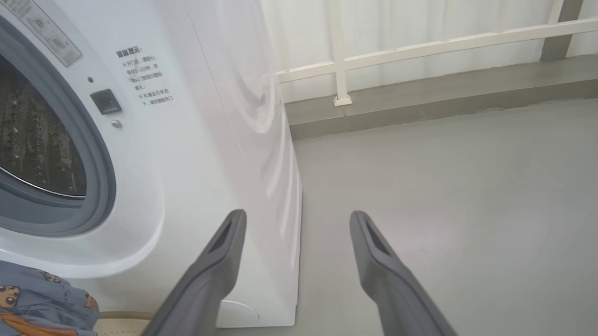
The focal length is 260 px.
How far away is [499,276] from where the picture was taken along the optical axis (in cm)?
50.4

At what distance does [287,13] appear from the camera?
1106 millimetres

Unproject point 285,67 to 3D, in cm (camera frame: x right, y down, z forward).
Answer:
(-6.4, -44.0, 121.1)

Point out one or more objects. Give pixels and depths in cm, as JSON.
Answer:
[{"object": "white railing", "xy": [429, 42], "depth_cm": 112.6}]

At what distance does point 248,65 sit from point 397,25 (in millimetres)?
933

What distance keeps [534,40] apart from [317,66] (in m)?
0.929

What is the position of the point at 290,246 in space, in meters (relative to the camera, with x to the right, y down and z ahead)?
(-0.018, 0.162, 0.526)

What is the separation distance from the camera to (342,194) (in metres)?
0.815

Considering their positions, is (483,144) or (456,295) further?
(483,144)

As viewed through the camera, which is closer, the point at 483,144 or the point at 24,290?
the point at 24,290

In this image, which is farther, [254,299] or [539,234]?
[539,234]

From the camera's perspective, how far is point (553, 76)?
103.4 centimetres

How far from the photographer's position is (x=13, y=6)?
212mm

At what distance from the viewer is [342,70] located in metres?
1.160

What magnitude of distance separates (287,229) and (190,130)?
1.091ft

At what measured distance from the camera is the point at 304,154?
1.063 meters

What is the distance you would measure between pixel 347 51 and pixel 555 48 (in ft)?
2.944

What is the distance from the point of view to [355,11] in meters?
1.094
